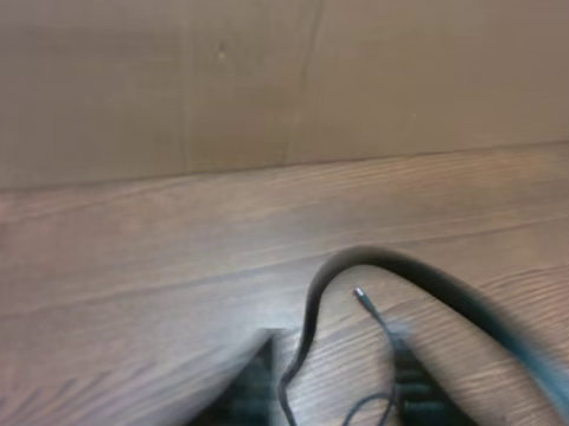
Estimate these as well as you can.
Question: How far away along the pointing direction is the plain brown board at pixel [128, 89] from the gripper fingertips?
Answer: 36.3 centimetres in the pointing direction.

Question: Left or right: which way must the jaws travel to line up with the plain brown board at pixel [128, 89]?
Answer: Left, judging by the image.

